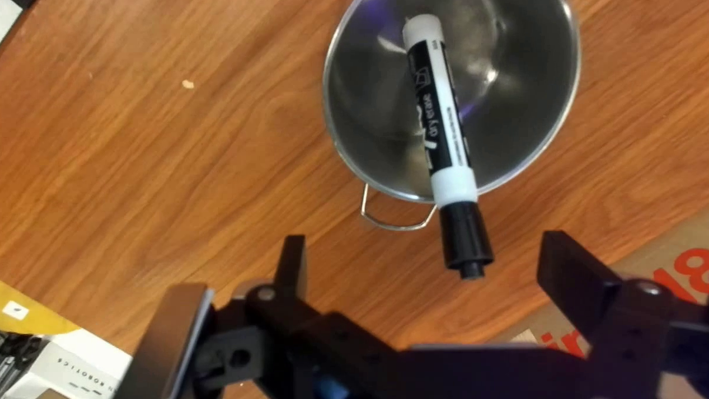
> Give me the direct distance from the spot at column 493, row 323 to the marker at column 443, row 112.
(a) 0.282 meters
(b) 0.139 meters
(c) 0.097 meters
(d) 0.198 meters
d
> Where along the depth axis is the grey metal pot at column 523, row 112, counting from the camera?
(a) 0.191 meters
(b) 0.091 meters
a
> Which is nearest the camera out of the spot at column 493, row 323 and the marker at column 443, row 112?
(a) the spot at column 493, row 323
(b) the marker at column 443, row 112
b
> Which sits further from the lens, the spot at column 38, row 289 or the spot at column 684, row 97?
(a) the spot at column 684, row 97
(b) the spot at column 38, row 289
b
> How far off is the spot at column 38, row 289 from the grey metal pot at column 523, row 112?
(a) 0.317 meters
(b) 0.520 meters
a
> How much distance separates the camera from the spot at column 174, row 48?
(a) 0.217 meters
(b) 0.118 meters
a
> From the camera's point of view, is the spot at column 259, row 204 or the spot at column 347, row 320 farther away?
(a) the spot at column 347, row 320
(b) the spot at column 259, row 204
b
